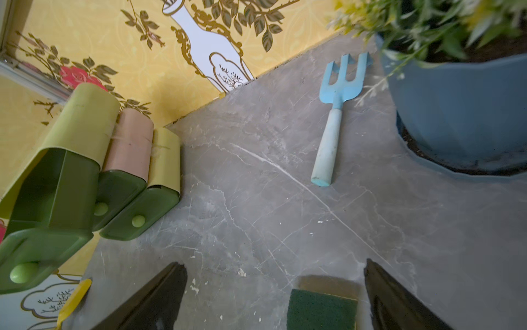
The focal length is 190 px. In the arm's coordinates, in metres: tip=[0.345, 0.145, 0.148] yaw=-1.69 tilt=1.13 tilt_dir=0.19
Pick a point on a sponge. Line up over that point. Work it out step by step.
Sponge: at (315, 311)
Where the gripper would land: (343, 284)
Gap right in the picture ~ -0.025 m
Gap up in the picture ~ -0.021 m
Picture right, in the arm's axes = (cos(yaw), sin(yaw)) = (cos(-1.69), sin(-1.69)) = (-0.119, -0.993)
Picture up, in the arm's axes = (-sin(yaw), cos(yaw)) = (0.993, -0.119)
Move = gap right * picture right + gap up * picture up = -0.025 * (-0.119, -0.993) + (-0.021) * (0.993, -0.119) = (-0.018, 0.027) m
New position = tip + move = (0.345, 0.145) + (-0.018, 0.027) = (0.327, 0.172) m
Length of the move = sqrt((-0.018)**2 + 0.027**2) = 0.032 m
Lined up before moving (within 0.02 m)? 0.032 >= 0.02, so no
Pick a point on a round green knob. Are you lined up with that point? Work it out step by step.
Round green knob: at (138, 220)
Where the gripper would land: (343, 284)
Gap right in the picture ~ -0.406 m
Gap up in the picture ~ 0.114 m
Picture right, in the arm's axes = (cos(yaw), sin(yaw)) = (cos(-1.69), sin(-1.69)) = (-0.119, -0.993)
Picture up, in the arm's axes = (-sin(yaw), cos(yaw)) = (0.993, -0.119)
Move = gap right * picture right + gap up * picture up = -0.406 * (-0.119, -0.993) + 0.114 * (0.993, -0.119) = (0.162, 0.390) m
New position = tip + move = (0.345, 0.145) + (0.162, 0.390) = (0.507, 0.535) m
Length of the move = sqrt(0.162**2 + 0.390**2) = 0.422 m
Lined up (within 0.02 m)? 0.422 >= 0.02, so no
